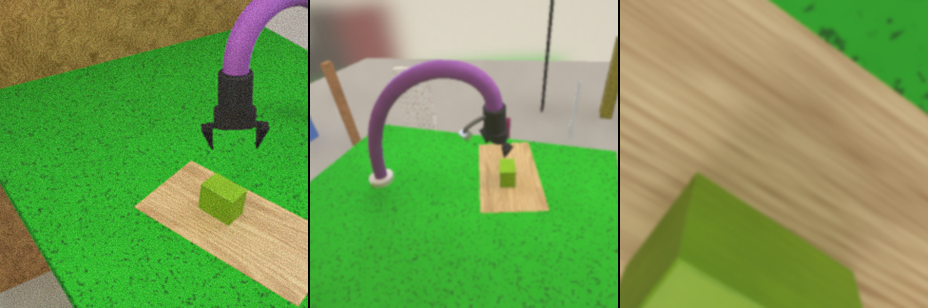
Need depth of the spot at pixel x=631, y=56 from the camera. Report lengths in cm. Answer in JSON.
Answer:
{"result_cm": 23.8}
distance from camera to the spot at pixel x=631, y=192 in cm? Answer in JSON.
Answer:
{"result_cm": 25.7}
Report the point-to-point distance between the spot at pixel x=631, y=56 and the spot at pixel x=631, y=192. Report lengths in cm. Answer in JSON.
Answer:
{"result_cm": 5.5}
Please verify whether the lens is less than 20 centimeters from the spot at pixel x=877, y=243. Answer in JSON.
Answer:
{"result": false}
